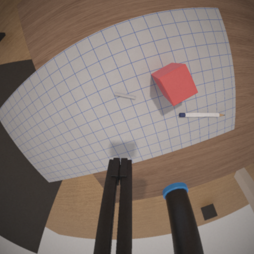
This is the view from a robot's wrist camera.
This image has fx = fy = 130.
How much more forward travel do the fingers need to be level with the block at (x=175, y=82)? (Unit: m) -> 0.095 m
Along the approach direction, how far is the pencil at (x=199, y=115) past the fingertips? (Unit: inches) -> 6.1 in
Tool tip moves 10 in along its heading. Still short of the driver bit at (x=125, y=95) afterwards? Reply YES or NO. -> NO
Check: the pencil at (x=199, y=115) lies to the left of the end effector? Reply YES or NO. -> NO
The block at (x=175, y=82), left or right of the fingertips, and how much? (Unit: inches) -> right 2.8 in
